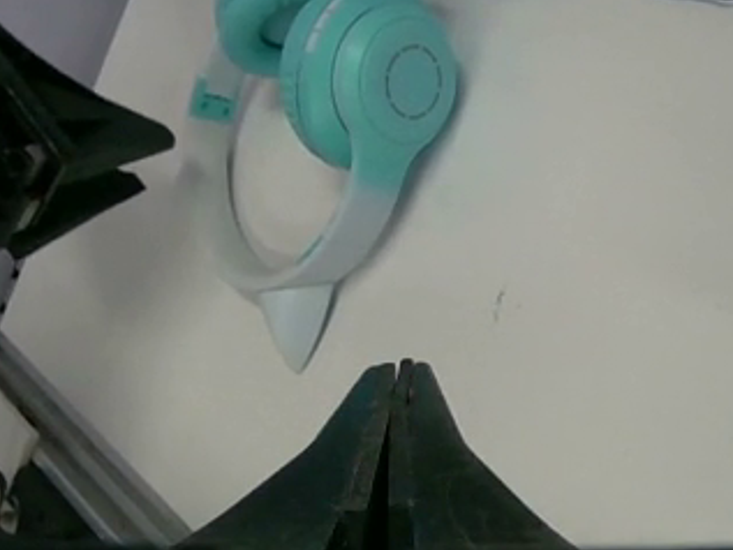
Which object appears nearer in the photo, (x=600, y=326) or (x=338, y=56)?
(x=600, y=326)

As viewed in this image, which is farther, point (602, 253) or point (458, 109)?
point (458, 109)

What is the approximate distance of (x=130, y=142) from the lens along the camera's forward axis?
1.533 ft

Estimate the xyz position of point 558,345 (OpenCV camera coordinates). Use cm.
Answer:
(8.0, 2.9, 37.5)

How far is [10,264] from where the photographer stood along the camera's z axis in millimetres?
780

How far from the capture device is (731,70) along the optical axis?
13.65 inches

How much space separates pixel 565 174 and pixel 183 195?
0.931ft

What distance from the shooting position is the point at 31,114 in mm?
426

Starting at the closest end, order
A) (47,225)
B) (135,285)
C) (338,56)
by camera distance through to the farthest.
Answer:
(338,56)
(47,225)
(135,285)

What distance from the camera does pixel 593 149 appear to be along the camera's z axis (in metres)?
0.384

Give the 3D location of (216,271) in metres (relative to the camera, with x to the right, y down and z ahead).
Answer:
(-0.088, -0.002, 0.547)

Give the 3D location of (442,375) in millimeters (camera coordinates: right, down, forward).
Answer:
(35, 45, 414)

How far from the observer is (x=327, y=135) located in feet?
1.377

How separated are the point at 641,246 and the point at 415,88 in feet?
0.422

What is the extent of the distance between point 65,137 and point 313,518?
38.0 cm

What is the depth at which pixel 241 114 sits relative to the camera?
1.857 ft

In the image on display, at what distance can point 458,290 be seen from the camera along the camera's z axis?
1.371ft

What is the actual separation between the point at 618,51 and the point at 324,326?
0.654ft

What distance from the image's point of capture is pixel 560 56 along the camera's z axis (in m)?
0.407

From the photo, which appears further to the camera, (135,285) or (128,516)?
(135,285)

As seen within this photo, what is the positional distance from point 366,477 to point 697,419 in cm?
26.2

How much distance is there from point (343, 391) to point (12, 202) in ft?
0.588

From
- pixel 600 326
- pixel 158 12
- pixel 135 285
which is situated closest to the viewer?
pixel 600 326
